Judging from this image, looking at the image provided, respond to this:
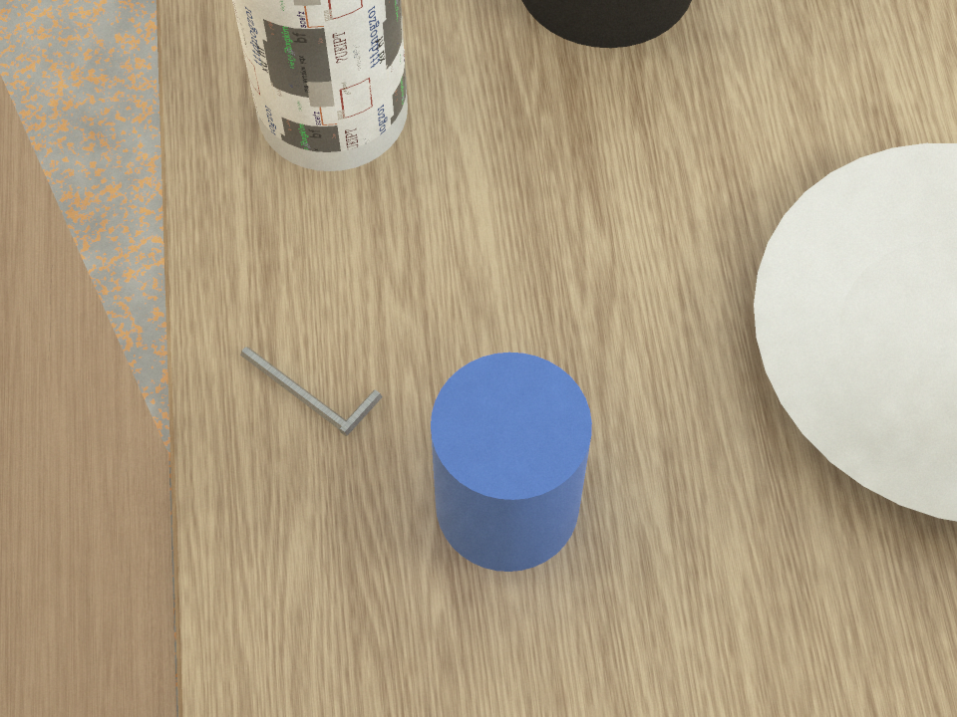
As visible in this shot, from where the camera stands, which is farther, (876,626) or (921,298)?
(921,298)

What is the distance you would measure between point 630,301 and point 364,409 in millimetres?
121

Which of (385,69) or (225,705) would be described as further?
(385,69)

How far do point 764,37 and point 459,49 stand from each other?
13.9cm

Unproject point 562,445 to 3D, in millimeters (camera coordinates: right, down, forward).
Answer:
(29, 30, 556)

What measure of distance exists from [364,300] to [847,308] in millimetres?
201

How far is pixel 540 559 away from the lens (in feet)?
2.006

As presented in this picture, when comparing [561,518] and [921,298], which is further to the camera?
[921,298]

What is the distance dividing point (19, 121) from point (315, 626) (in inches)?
19.36

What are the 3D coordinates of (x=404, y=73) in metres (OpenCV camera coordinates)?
(-0.032, -0.122, 0.682)

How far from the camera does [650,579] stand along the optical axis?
0.614 meters

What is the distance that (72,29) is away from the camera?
165.8 cm

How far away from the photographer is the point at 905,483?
614 mm

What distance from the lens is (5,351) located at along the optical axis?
879 mm

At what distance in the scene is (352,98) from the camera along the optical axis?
0.652 metres

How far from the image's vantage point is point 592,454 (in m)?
0.637

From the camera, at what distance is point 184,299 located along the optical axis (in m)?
0.668

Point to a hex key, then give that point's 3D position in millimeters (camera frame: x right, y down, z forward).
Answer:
[310,398], at (-68, 16, 643)
